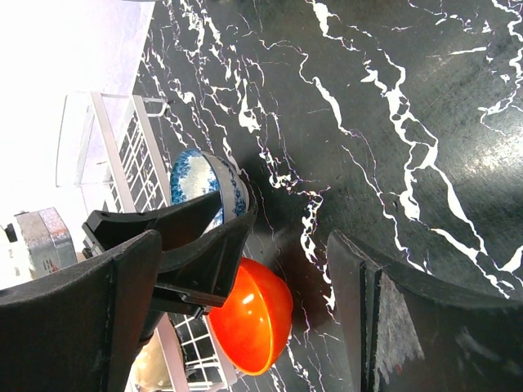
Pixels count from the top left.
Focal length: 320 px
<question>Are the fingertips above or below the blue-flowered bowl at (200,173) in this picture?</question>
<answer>The fingertips appear below the blue-flowered bowl at (200,173) in the picture.</answer>
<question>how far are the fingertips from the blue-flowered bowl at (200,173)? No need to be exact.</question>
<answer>Close to 246 mm.</answer>
